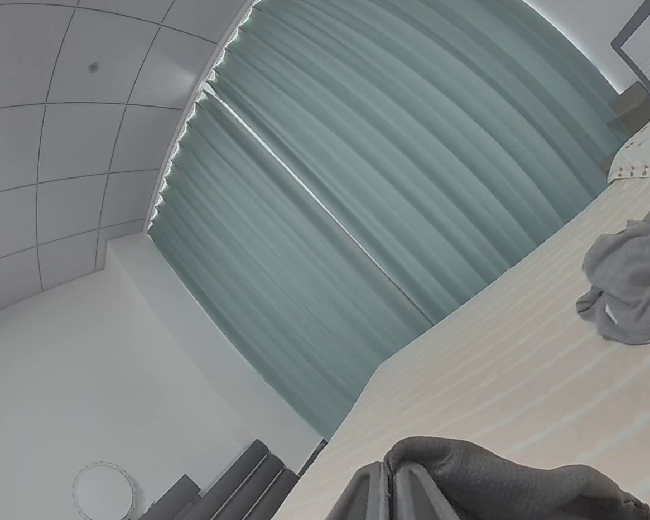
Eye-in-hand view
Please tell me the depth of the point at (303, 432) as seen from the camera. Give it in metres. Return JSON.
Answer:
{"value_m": 2.409}
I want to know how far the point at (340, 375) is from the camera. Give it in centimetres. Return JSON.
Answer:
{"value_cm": 217.8}
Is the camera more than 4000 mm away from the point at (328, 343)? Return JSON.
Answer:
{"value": false}
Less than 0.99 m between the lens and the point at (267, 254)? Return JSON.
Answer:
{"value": false}
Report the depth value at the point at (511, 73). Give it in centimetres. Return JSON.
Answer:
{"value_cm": 122.6}
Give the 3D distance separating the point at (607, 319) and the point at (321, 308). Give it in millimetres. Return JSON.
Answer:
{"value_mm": 1880}
